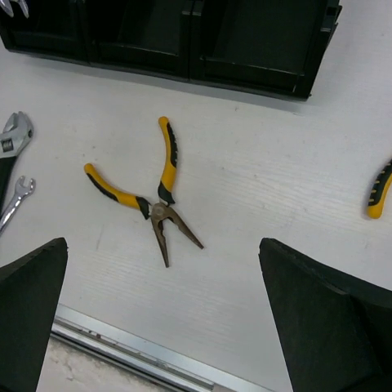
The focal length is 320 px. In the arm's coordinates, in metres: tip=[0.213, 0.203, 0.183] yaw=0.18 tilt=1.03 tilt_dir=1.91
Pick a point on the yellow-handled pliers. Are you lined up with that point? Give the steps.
Yellow-handled pliers: at (146, 205)
Going straight down, the gripper lands at: (212, 249)
Error right in the image ≈ -0.066 m
Error up in the image ≈ 0.049 m
Image right, in the arm's axes = (cos(yaw), sin(yaw)) = (cos(0.18), sin(0.18)) = (0.984, 0.179)
Image up, in the arm's axes = (-sin(yaw), cos(yaw)) = (-0.179, 0.984)
Move = error right × image right + error up × image up = -0.066 × (0.984, 0.179) + 0.049 × (-0.179, 0.984) = (-0.074, 0.036) m
New position = tip + move = (0.213, 0.203) + (-0.074, 0.036) = (0.139, 0.239) m
Length of the move = √((-0.074)² + 0.036²) = 0.082 m
Lined up (within 0.02 m)? 0.082 ≥ 0.02, so no
